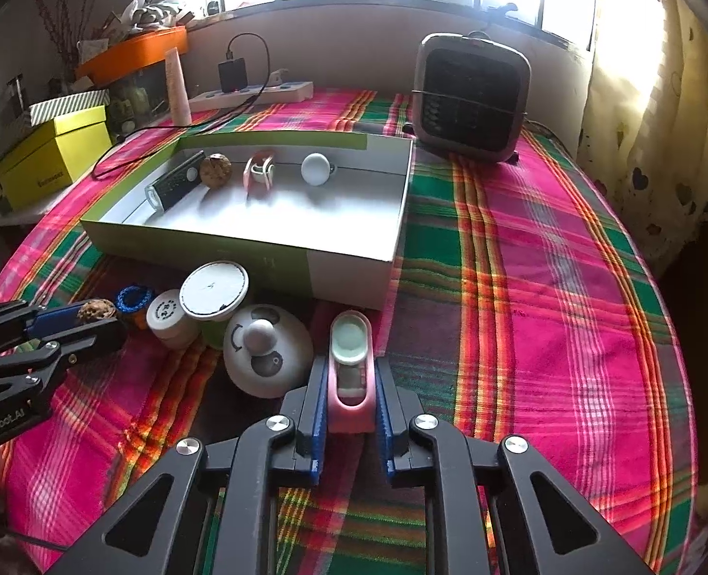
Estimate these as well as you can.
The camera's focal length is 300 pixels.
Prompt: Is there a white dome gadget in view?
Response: yes

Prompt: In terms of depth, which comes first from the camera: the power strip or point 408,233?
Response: point 408,233

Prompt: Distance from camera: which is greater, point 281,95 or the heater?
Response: point 281,95

